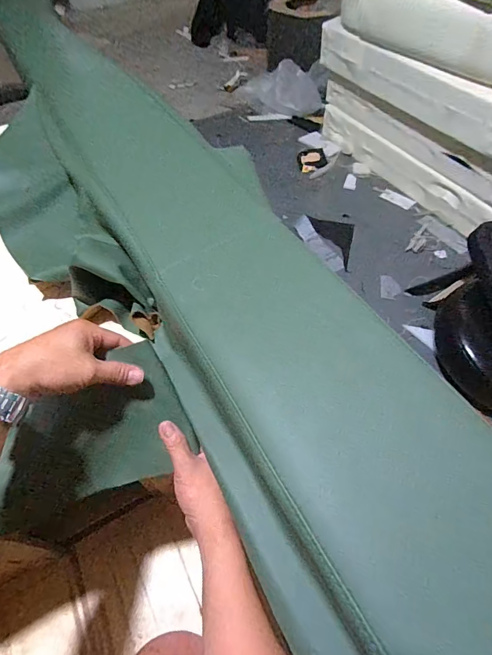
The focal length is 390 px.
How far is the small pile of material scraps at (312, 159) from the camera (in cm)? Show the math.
Endpoints: (296, 161), (328, 161)
True size ≈ 12.0 cm
Size in pixels = 328 - 296 = 32 px
Distance = focal length · true size / size in pixels = 390 · 12.0 / 32 = 146.2 cm
